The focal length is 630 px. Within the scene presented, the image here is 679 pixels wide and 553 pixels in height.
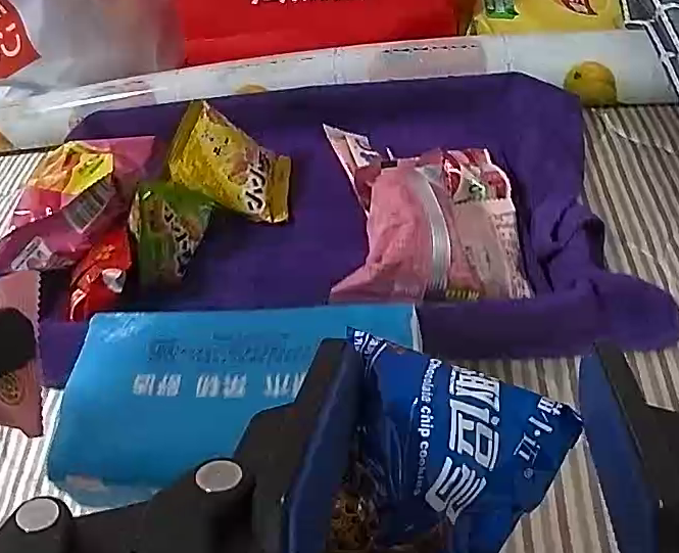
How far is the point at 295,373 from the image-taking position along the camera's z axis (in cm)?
24.5

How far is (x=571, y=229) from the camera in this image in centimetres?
30.2

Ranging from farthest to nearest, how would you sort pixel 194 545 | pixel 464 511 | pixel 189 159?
pixel 189 159
pixel 464 511
pixel 194 545

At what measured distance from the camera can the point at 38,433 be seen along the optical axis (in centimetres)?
17.8

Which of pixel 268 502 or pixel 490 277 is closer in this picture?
pixel 268 502

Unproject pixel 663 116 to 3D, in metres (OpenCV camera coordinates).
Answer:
(0.243, -0.119, 0.420)

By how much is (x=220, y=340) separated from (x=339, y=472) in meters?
0.168

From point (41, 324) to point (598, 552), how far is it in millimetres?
290

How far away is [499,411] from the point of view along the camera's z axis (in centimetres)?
11.3

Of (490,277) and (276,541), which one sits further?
(490,277)

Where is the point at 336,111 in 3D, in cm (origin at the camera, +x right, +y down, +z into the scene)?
(-0.4, -11.5, 43.4)

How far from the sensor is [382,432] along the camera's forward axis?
11.5 cm

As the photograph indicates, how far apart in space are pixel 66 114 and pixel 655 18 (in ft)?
1.512

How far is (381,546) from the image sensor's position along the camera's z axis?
0.110 metres

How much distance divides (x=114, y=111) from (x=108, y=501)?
31.1 cm

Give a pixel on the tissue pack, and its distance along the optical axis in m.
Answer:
(174, 397), 0.246 m

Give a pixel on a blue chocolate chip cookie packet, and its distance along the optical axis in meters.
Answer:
[449, 499], 0.110 meters

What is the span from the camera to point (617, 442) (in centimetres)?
9.1

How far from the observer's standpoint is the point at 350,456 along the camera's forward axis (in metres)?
0.112
